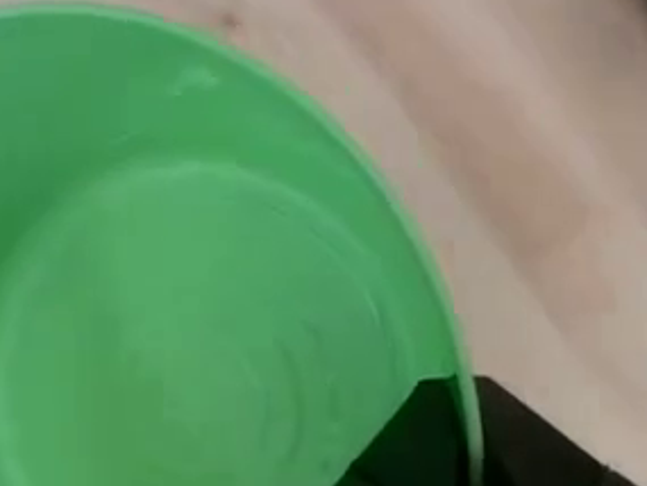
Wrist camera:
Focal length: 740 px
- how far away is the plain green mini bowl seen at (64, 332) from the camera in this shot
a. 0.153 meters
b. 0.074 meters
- a
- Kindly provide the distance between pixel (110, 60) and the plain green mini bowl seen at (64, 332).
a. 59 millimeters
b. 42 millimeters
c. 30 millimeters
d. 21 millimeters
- a
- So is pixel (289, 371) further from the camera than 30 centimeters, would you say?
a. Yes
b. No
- b
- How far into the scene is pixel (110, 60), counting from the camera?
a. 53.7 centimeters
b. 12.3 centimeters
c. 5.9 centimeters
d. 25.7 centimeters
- b
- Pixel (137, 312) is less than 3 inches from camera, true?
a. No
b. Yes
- a
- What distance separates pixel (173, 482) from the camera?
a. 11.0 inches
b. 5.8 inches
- b
